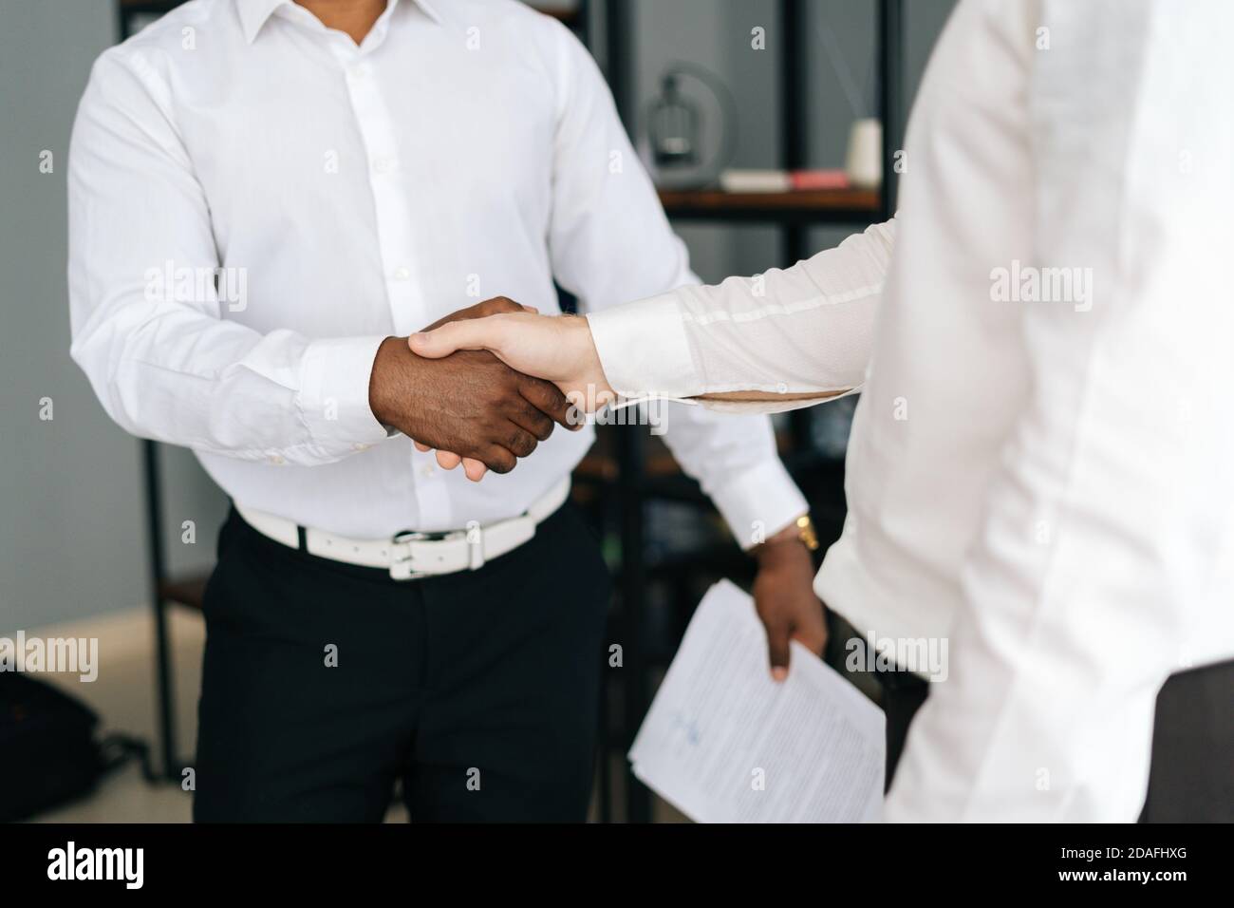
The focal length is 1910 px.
Prompt: Before I pick it up, is the shirt cuff at x=645, y=349 wider than 0.2 metres?
Response: No.

Prompt: Estimate the belt buckle at x=407, y=541's real width, not how big it looks in the image.
Response: Around 0.05 metres.

Prompt: Tell me how wide the white paper document at x=757, y=729 is.
Response: Around 0.23 metres.

